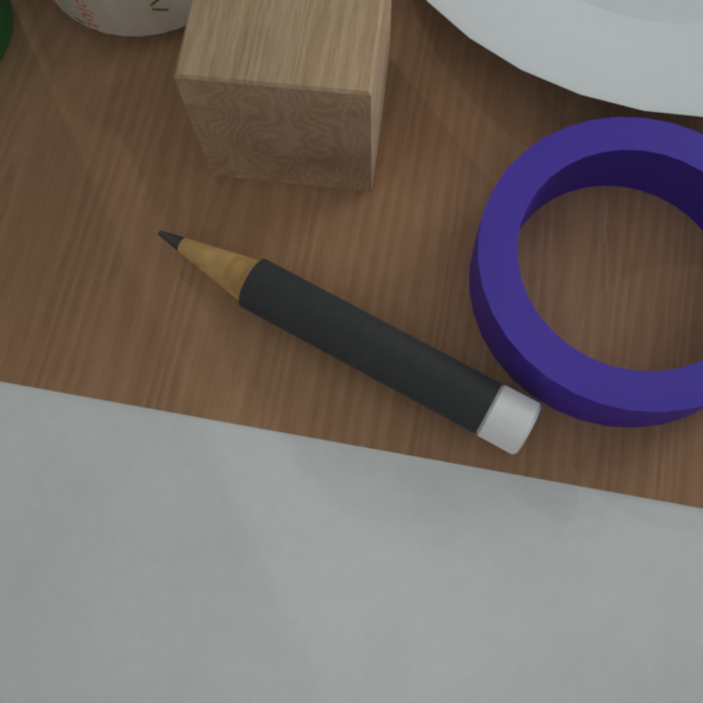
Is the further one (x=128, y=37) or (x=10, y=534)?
(x=128, y=37)

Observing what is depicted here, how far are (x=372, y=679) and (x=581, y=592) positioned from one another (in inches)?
2.74

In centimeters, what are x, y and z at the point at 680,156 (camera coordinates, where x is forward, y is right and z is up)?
(25.2, 10.8, 6.4)

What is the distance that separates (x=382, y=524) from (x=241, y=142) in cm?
13.4

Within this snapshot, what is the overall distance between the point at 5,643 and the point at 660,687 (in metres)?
0.200

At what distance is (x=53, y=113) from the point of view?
0.957 ft

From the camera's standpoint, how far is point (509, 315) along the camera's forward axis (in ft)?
0.780

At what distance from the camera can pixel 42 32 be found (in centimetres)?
30.3

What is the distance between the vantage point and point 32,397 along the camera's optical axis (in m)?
0.260

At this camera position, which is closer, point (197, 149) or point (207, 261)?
point (207, 261)

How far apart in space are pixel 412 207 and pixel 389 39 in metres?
0.062

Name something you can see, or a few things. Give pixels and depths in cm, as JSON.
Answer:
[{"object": "marker", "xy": [368, 344], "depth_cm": 24.3}, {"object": "block", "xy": [287, 88], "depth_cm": 22.4}]

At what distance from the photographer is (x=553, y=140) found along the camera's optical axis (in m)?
0.255

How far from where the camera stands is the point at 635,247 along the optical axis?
0.269 metres

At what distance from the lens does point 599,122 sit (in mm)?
257

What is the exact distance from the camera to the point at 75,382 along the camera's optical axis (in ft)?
0.855

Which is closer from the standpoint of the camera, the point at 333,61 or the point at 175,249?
the point at 333,61

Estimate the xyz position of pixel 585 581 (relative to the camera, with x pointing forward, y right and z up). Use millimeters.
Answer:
(238, 73, -71)
